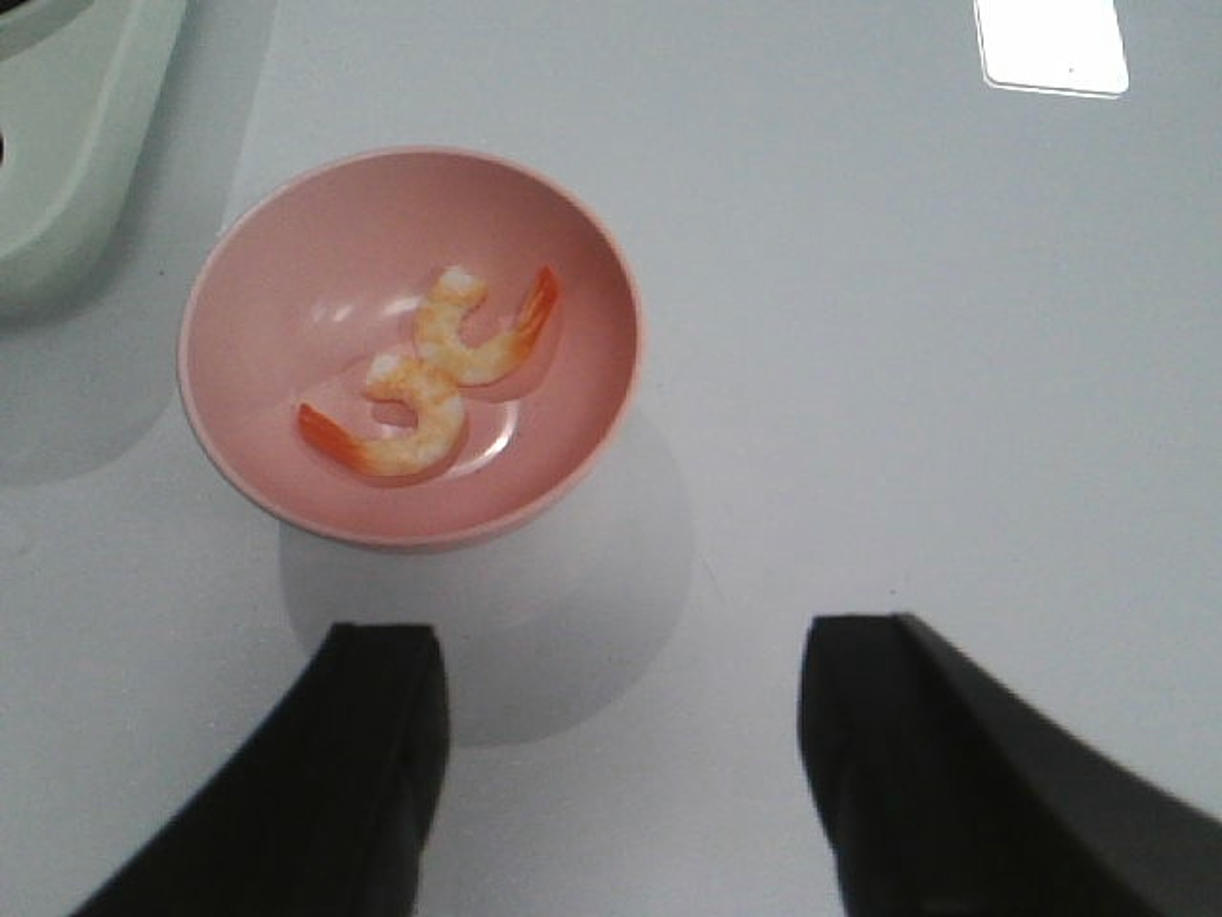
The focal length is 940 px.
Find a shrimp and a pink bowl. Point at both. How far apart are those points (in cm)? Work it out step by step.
Shrimp: at (461, 291), depth ≈ 32.7 cm
Pink bowl: at (302, 291), depth ≈ 30.9 cm
Difference across the image ≈ 4.9 cm
Depth difference = 32.7 - 30.9 = 1.8 cm
Straight-line distance = √(difference across the image² + depth difference²) = √(4.9² + 1.8²) = 5.2 cm
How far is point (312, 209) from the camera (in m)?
0.301
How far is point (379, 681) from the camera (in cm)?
9.6
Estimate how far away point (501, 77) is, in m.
0.397
